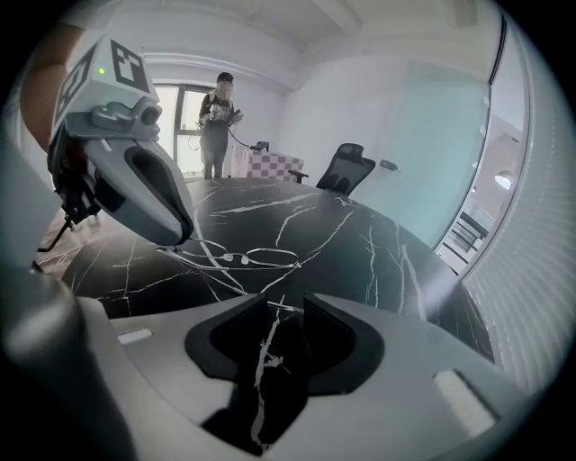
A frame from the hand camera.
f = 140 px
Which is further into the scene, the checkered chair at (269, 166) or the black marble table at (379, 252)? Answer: The checkered chair.
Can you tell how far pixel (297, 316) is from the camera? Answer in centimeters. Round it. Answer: About 11 centimetres.
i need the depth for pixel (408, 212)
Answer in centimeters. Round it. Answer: About 110 centimetres.
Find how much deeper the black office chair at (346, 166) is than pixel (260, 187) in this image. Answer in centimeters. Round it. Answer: About 86 centimetres.
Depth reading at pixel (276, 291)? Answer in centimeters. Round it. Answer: About 13 centimetres.
